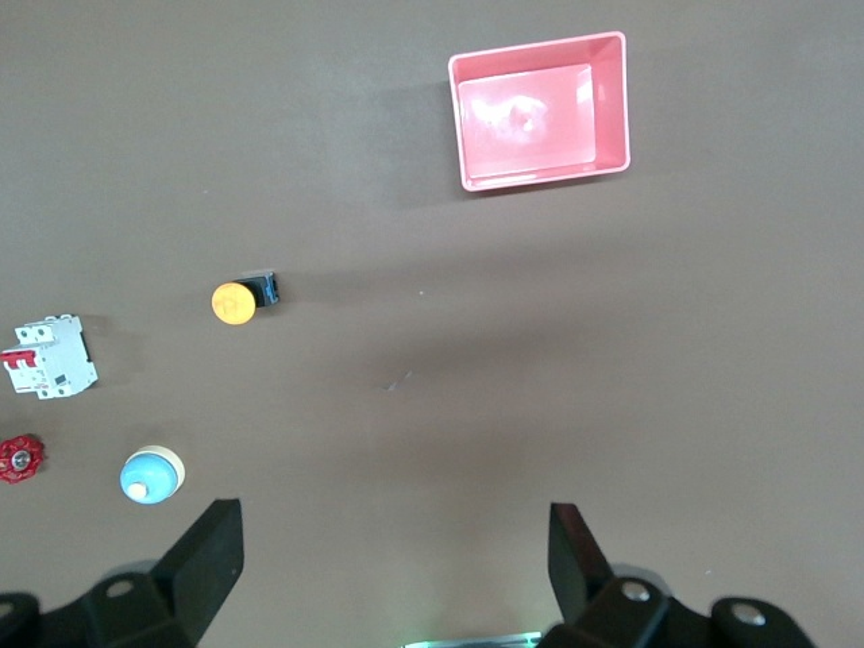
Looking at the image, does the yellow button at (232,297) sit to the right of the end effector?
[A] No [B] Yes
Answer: A
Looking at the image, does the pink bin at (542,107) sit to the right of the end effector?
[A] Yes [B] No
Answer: A
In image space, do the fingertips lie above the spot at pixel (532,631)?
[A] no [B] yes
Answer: B
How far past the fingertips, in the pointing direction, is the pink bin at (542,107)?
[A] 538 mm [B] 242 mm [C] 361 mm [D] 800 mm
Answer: C
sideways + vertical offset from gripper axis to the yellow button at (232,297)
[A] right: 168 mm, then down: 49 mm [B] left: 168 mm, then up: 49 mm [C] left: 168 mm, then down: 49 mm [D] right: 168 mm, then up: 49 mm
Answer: B
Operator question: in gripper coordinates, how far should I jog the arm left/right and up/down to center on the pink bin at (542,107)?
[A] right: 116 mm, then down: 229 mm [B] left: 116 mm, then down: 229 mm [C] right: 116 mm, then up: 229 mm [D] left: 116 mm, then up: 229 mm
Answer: C
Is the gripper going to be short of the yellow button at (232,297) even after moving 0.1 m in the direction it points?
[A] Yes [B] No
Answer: A
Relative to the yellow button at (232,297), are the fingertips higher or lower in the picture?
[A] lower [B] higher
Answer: A
